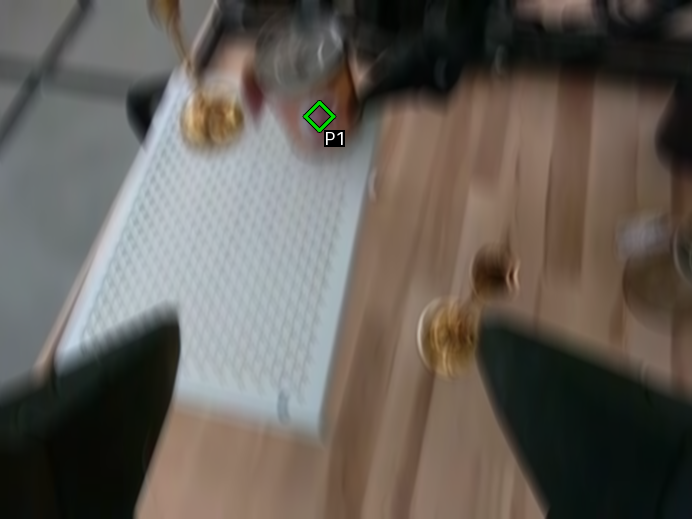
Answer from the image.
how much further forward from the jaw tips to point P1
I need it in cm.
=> 31.2
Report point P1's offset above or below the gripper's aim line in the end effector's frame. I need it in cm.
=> 3.8 up
